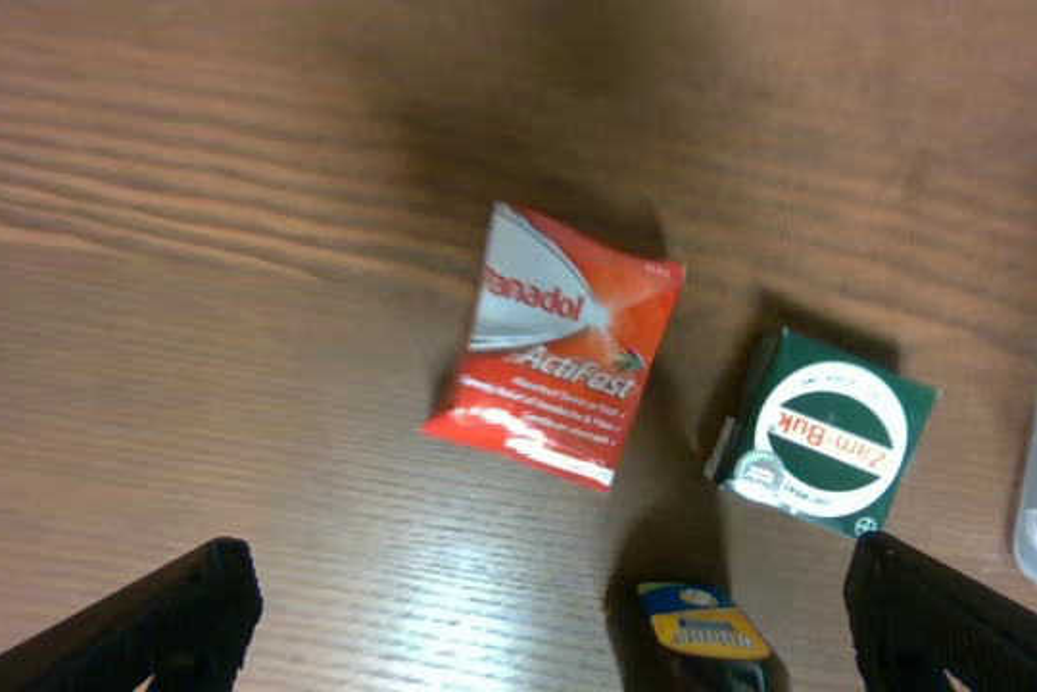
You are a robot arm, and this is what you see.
What's the green Zam-Buk box at x=820, y=435's width?
Around 64mm across.
